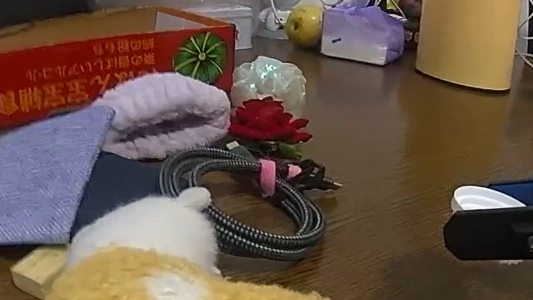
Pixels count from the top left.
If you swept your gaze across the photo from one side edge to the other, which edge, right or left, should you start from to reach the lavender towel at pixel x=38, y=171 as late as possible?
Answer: right
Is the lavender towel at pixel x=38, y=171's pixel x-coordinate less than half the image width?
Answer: yes
